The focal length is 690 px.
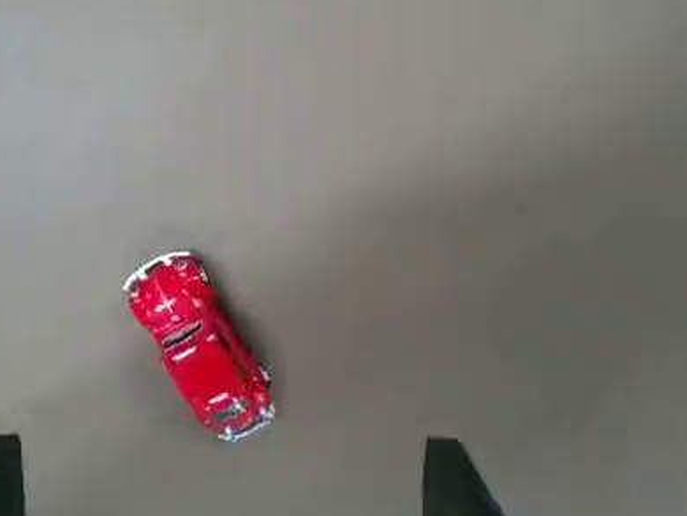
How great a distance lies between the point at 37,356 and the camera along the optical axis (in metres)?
0.399

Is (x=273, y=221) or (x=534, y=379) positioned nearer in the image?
(x=273, y=221)

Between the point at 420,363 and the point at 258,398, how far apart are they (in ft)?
0.329

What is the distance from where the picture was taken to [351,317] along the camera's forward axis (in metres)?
0.414

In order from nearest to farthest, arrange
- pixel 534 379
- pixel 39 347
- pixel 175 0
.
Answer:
pixel 175 0 < pixel 39 347 < pixel 534 379

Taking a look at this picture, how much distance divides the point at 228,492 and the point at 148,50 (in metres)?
0.272

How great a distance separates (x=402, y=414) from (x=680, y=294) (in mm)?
179

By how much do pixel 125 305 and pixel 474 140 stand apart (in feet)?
0.741

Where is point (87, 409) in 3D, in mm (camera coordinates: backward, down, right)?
(-409, 93, -157)

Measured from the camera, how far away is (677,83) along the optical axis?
15.95 inches

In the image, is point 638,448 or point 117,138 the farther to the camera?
point 638,448

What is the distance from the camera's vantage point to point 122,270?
0.395 meters

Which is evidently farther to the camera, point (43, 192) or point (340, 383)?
point (340, 383)

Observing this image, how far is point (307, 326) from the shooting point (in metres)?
0.412

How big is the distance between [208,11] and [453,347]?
0.243 metres

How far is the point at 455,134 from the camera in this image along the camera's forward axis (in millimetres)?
398

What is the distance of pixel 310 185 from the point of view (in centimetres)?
39.6

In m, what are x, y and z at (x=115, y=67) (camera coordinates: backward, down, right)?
(-0.371, -0.108, -0.129)

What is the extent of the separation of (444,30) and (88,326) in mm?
269

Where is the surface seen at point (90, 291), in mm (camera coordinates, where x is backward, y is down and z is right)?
(-395, 20, -151)

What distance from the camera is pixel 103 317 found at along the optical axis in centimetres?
39.9

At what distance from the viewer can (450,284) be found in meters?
0.415

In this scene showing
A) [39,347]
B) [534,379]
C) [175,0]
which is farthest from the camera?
[534,379]
